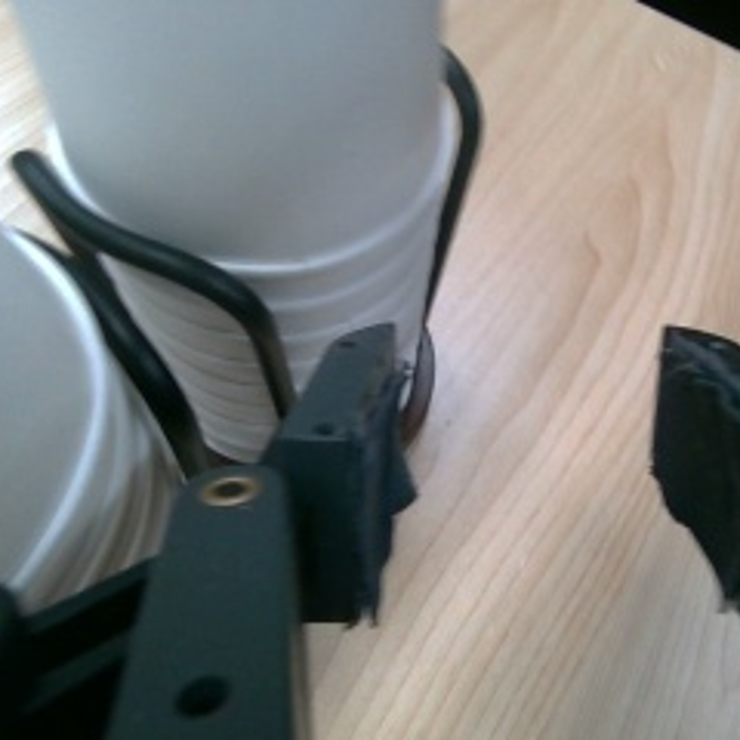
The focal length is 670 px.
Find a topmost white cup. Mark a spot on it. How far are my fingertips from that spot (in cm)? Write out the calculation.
Where the fingertips would meet: at (519, 414), depth ≈ 11.4 cm
Topmost white cup: at (248, 109), depth ≈ 10.6 cm
Forward = object depth - fingertip depth = 10.6 - 11.4 = -0.8 cm
Right of the fingertips ≈ -4.4 cm
Down from the fingertips ≈ -4.9 cm
Total distance = √(forward² + right² + down²) = √((-0.8)² + (-4.4)² + (-4.9)²) = 6.6 cm
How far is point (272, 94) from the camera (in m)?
0.105
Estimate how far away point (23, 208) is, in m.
0.280
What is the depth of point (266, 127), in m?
0.109
